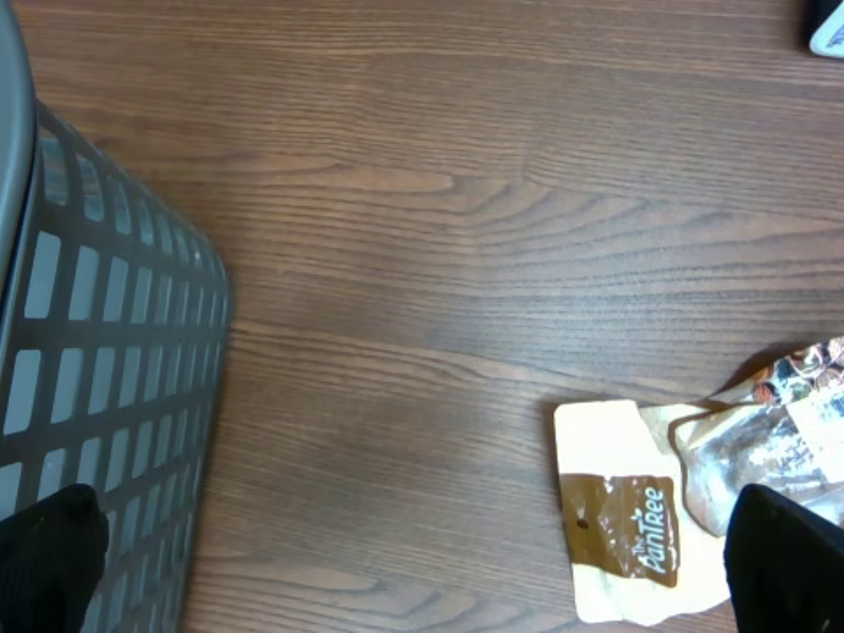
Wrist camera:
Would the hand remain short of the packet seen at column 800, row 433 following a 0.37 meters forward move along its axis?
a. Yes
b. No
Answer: b
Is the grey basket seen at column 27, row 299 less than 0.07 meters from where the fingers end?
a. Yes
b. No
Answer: b
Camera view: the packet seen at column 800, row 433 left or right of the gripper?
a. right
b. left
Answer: a
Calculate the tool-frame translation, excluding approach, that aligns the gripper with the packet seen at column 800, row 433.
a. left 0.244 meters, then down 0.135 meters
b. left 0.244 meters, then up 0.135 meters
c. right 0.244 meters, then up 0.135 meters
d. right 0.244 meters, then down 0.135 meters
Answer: d
